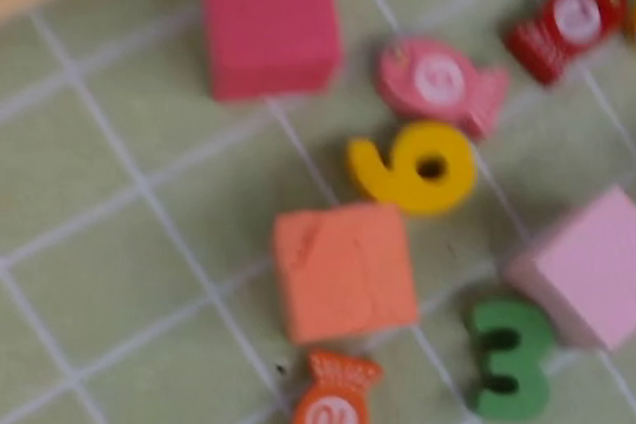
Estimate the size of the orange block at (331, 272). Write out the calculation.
Actual size ≈ 3.9 cm
Endpoints: (281, 280), (410, 260)
Size in the image = sqrt((410 - 281)^2 + (280 - 260)^2) = 131 px
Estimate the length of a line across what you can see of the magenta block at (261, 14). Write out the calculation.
Actual size ≈ 4.0 cm
Endpoints: (204, 21), (335, 6)
Size in the image = sqrt((335 - 204)^2 + (21 - 6)^2) = 132 px
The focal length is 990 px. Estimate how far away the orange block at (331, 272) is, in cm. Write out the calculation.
Depth = focal length * actual size / size in the image = 990 * 3.9 / 131 = 29.5 cm
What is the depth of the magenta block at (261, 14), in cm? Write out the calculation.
Depth = focal length * actual size / size in the image = 990 * 4.0 / 132 = 30.0 cm
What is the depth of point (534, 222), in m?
0.338
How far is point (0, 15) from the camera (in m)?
0.318
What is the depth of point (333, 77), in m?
0.325
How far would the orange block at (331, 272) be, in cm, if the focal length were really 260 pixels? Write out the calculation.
Depth = focal length * actual size / size in the image = 260 * 3.9 / 131 = 7.7 cm
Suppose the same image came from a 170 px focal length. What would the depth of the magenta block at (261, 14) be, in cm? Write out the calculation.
Depth = focal length * actual size / size in the image = 170 * 4.0 / 132 = 5.2 cm
